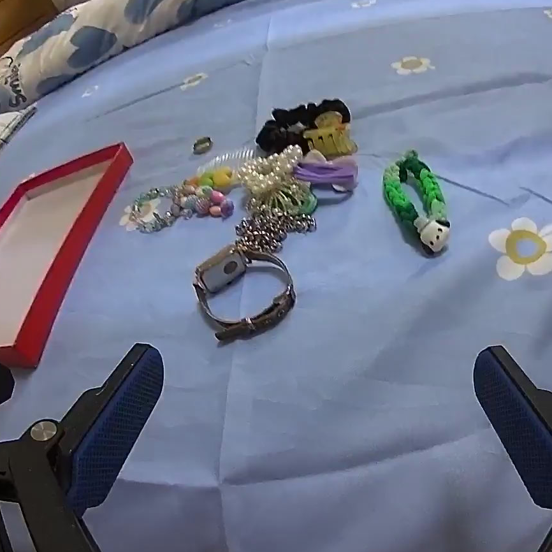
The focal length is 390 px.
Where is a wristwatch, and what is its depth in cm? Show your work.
Location: (231, 263)
Endpoints: (202, 310), (287, 267)
Apparent size = √((287 - 202)² + (310 - 267)²) = 95 px
Physical size ≈ 6.2 cm
Depth = focal length × physical size / apparent size = 390 × 6.2 / 95 = 25.5 cm
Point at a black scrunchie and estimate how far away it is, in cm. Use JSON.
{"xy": [287, 125], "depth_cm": 37.7}
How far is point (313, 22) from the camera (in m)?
0.617
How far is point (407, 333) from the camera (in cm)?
19.6
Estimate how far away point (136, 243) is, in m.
0.320
